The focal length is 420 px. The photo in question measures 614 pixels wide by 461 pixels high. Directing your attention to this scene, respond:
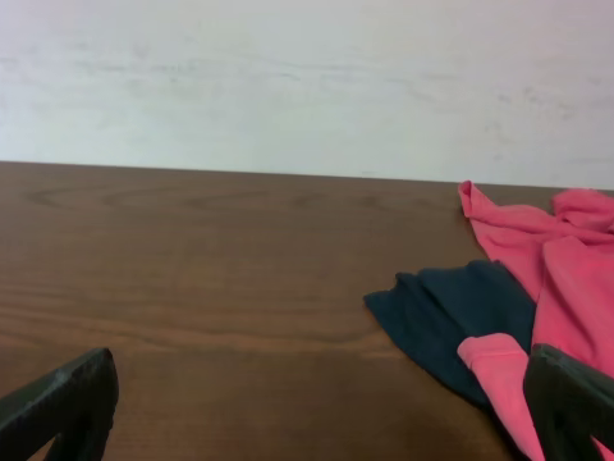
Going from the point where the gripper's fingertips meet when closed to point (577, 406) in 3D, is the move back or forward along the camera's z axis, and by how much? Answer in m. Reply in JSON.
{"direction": "back", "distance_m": 0.021}

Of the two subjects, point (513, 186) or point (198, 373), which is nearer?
point (198, 373)

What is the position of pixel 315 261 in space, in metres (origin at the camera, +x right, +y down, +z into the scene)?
(0.009, 0.032, 0.428)

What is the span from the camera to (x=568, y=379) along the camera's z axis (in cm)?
7.8

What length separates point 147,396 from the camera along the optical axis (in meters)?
0.28

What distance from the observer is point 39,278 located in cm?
38.5

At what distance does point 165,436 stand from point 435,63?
510 mm

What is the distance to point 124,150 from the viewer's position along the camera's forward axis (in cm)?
59.7

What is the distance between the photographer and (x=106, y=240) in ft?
1.46

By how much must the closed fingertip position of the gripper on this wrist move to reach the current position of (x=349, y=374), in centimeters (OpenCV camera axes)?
(3.0, 7.3, 21.3)

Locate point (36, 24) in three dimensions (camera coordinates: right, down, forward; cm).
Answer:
(-33.5, -25.5, 51.7)

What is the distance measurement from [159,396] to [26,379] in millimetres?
95

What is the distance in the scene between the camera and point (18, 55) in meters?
0.54

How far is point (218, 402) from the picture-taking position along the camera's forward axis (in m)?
0.28

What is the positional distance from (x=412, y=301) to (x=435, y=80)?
329 millimetres

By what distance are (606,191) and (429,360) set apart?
0.51 m

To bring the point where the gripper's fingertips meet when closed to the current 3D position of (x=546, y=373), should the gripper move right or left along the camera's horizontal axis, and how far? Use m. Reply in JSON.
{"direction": "right", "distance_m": 0.048}

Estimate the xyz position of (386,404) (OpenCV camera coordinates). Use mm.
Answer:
(56, 121, 288)

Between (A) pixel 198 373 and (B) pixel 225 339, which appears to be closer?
(A) pixel 198 373

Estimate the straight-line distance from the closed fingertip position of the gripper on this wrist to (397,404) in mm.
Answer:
220

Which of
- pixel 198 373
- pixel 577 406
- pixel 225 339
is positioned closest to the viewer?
pixel 577 406

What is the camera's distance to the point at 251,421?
0.27 metres

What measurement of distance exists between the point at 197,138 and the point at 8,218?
0.24 meters

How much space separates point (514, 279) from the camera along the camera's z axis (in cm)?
39.1

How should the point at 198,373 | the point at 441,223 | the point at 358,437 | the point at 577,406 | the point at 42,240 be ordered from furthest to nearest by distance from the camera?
1. the point at 441,223
2. the point at 42,240
3. the point at 198,373
4. the point at 358,437
5. the point at 577,406

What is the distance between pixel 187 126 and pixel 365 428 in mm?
459

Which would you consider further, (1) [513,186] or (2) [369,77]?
(1) [513,186]
